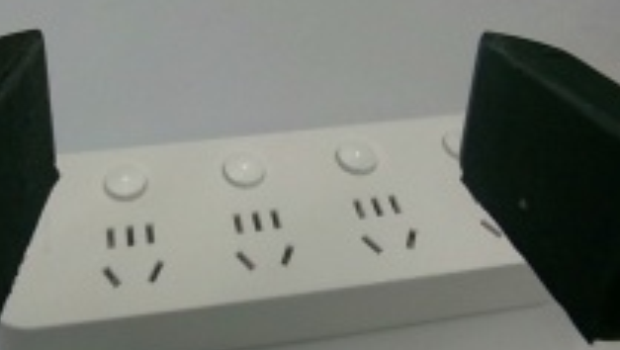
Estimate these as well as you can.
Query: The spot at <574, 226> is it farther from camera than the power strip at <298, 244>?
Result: No
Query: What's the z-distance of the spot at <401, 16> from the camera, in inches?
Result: 14.1 inches
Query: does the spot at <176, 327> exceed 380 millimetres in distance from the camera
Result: No
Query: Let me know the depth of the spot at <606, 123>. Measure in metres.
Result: 0.086 metres
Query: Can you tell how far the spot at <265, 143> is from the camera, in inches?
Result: 9.5 inches
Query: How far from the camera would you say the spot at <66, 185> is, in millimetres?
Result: 216 millimetres
